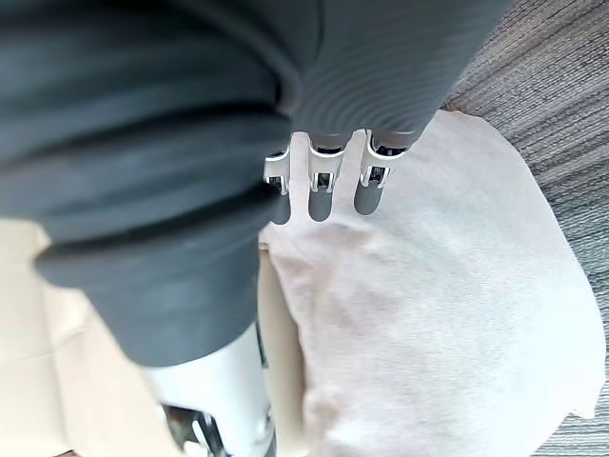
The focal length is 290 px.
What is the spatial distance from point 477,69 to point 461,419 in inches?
17.37

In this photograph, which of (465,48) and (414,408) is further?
(414,408)

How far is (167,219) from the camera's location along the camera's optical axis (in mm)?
53

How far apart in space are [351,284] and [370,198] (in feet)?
0.273

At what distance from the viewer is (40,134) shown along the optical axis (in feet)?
0.132

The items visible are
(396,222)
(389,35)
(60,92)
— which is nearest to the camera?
(60,92)

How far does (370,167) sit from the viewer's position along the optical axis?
0.151 metres

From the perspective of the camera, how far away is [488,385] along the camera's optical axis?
0.199 m

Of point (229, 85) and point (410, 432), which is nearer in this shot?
point (229, 85)

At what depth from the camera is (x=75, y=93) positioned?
3.8 centimetres

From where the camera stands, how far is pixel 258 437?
0.085m

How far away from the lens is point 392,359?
0.215 m

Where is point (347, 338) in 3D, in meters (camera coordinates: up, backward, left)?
(-0.078, -0.231, -0.040)

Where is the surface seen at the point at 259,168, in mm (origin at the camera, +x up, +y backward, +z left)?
(16, -63, 8)

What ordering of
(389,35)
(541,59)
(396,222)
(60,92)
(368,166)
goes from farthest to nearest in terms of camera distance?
(541,59) > (396,222) > (368,166) > (389,35) > (60,92)

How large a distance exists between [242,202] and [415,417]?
211mm

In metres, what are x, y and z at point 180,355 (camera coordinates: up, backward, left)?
(-0.026, -0.064, 0.026)

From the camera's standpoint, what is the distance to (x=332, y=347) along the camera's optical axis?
23.7 cm

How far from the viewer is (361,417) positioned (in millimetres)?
220

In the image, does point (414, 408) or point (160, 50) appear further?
point (414, 408)

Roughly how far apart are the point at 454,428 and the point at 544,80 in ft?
1.383

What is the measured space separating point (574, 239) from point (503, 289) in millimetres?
212

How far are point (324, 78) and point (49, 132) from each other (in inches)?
2.19
